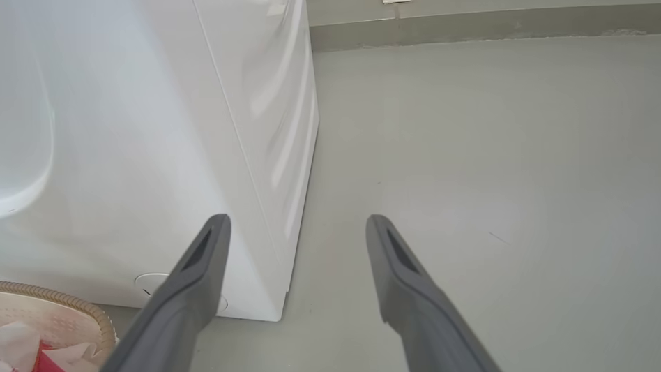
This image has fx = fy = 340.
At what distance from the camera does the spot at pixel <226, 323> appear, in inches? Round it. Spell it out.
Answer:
eighteen inches
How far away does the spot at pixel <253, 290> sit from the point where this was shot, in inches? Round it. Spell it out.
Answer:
fourteen inches
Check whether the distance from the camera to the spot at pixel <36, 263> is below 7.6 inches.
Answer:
no
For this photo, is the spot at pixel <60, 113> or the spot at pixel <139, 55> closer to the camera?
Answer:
the spot at pixel <139, 55>
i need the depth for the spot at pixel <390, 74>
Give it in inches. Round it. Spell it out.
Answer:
thirty-five inches
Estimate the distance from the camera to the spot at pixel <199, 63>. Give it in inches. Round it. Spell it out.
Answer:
eight inches
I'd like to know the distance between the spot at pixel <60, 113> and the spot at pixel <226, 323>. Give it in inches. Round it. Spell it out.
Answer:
fourteen inches
